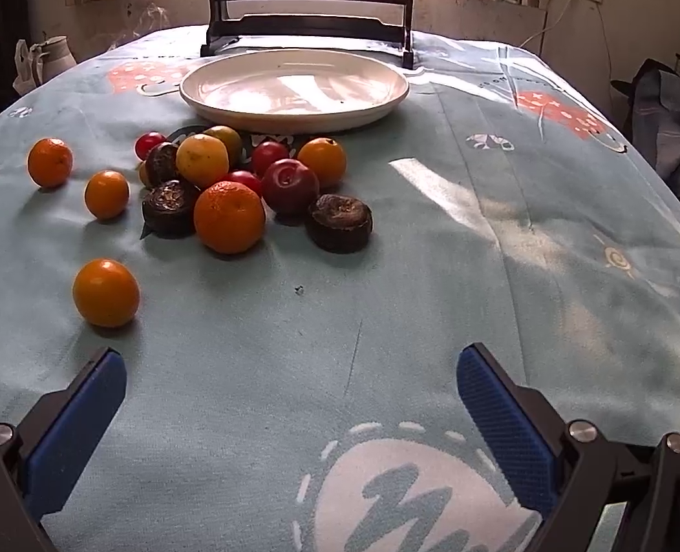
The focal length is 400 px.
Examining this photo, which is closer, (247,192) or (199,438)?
(199,438)

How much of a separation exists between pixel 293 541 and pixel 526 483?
84 millimetres

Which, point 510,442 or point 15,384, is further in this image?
point 15,384

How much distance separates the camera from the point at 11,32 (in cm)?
95.3

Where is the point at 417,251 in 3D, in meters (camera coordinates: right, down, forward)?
(0.048, -0.015, 0.243)

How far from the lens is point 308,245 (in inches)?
9.86

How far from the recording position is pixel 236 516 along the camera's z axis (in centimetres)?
12.2

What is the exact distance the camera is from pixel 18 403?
0.14 m

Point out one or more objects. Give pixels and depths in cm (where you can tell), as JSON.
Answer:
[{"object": "lone orange", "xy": [105, 292], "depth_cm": 17.4}, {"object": "white plate", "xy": [220, 97]}]

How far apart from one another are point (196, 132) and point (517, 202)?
290 mm

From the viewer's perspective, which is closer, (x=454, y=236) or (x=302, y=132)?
(x=454, y=236)

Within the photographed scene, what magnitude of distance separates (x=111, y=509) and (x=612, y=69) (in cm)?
158.4

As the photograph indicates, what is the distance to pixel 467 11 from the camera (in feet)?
3.31

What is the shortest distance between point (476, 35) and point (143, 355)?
1.31 meters

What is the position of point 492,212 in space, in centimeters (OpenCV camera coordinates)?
(11.3, -4.4, 27.5)

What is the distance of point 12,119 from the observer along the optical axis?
14.64 inches

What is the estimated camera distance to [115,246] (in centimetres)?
23.5

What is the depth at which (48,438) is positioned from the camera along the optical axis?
61 millimetres
